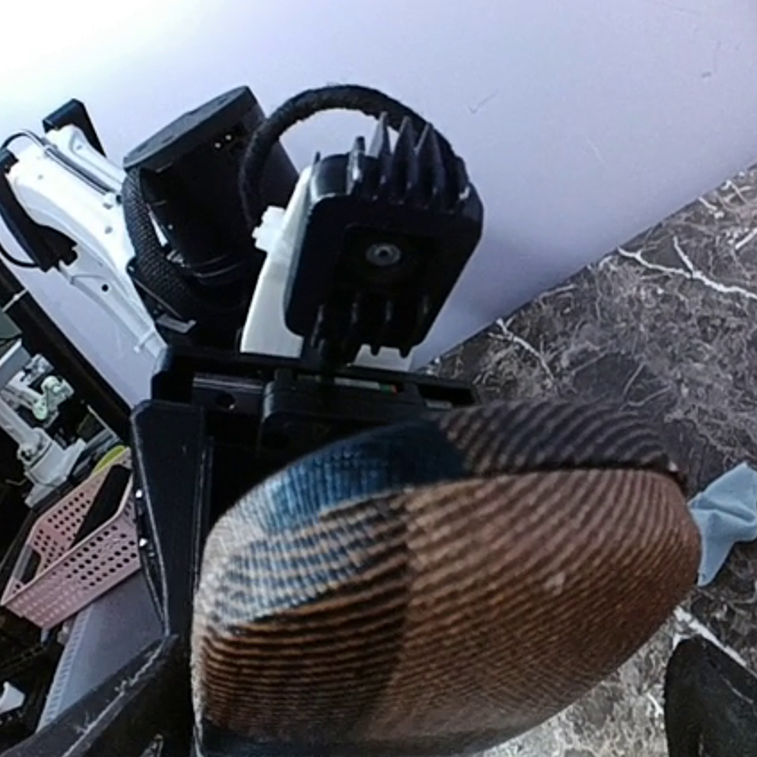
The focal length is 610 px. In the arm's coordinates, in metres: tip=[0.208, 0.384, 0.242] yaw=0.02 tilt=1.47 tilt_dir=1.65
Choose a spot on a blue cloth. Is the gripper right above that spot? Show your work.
Blue cloth: pixel (727, 516)
Going straight down, the gripper lands: below the image
Gap right in the image: about 0.073 m
Gap up in the image: about 0.177 m
Image right, in the arm's axes = (cos(yaw), sin(yaw)) = (cos(0.02), sin(0.02)) = (1.000, 0.020)
Image up, in the arm's axes = (-sin(yaw), cos(yaw)) = (-0.020, 1.000)
Move = gap right * image right + gap up * image up = 0.073 * (1.000, 0.020) + 0.177 * (-0.020, 1.000) = (0.069, 0.178) m
Target = tip + move = (0.208, 0.384) + (0.069, 0.178) = (0.277, 0.562) m
Distance to move = sqrt(0.069^2 + 0.178^2) = 0.191 m
Lined up (within 0.02 m)? 0.191 >= 0.02, so no
